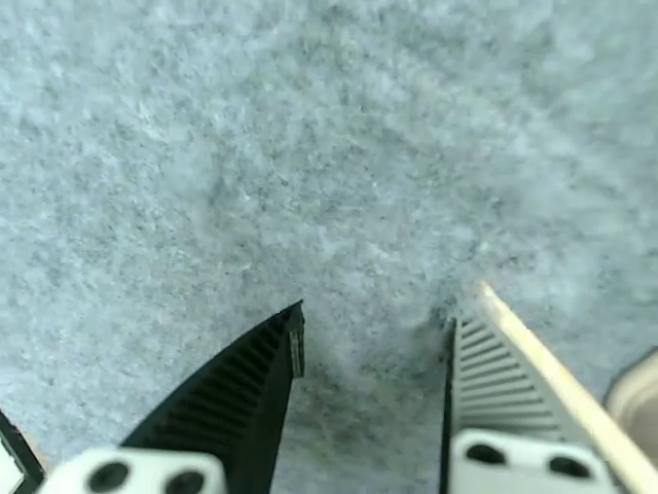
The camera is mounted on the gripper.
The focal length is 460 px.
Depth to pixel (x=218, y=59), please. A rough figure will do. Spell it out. Ten centimetres
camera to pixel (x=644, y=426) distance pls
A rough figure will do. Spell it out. Twelve centimetres
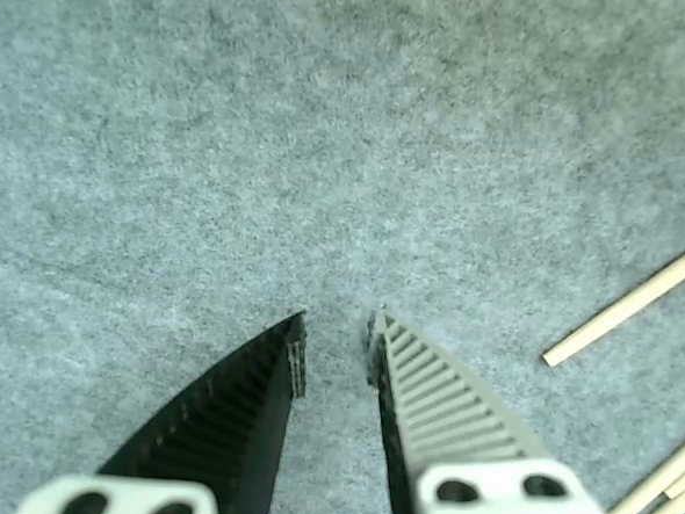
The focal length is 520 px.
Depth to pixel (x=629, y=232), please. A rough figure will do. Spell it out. Sixteen centimetres
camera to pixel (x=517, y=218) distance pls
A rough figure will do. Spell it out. Fifteen centimetres
